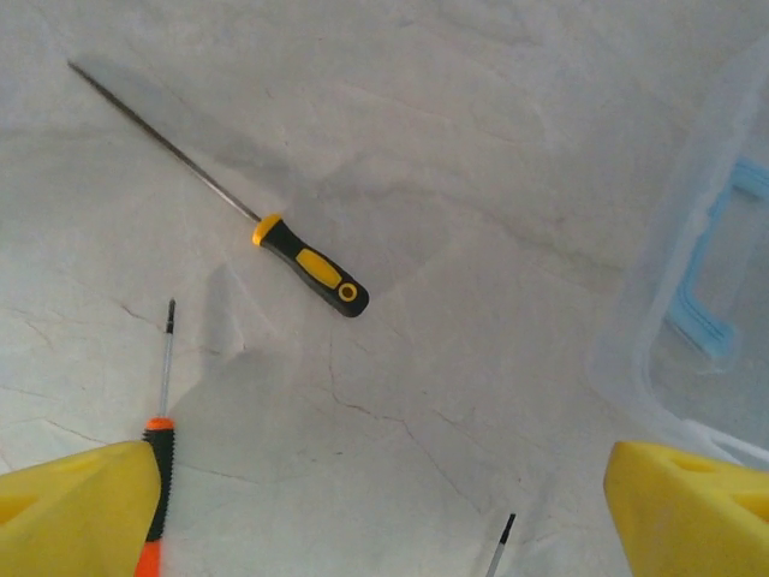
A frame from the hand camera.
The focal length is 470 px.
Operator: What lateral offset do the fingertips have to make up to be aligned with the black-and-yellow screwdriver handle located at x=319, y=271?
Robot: Roughly 1.1 in to the left for the black-and-yellow screwdriver handle located at x=319, y=271.
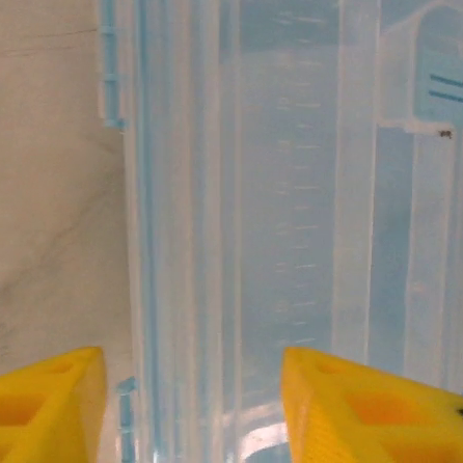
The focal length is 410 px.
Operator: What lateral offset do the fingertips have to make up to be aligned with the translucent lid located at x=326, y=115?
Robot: Roughly 3.0 in to the right for the translucent lid located at x=326, y=115.
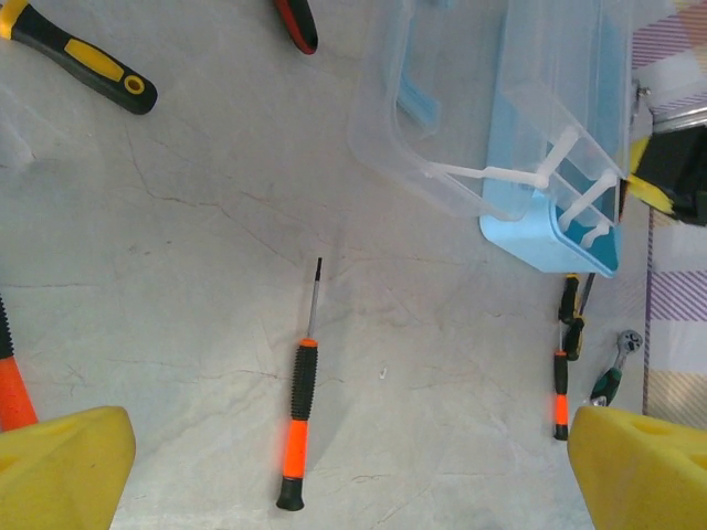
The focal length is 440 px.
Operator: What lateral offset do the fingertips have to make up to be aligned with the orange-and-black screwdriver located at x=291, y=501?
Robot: Roughly 1.3 in to the left for the orange-and-black screwdriver located at x=291, y=501.
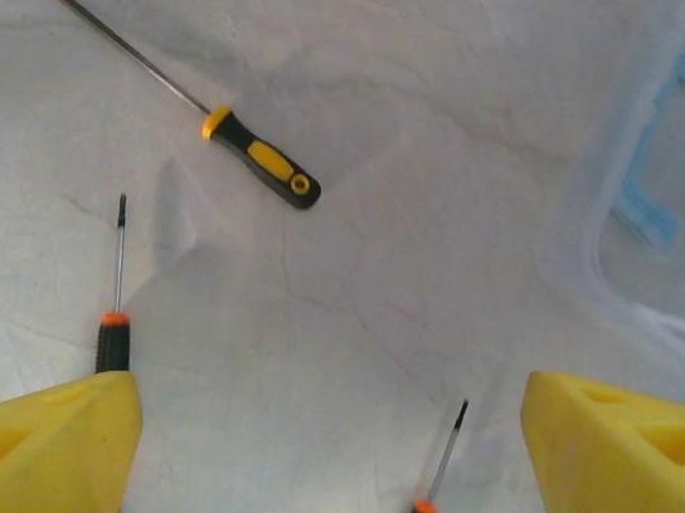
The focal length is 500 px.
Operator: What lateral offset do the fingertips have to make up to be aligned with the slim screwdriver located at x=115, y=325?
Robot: Roughly 3.4 in to the left for the slim screwdriver located at x=115, y=325.
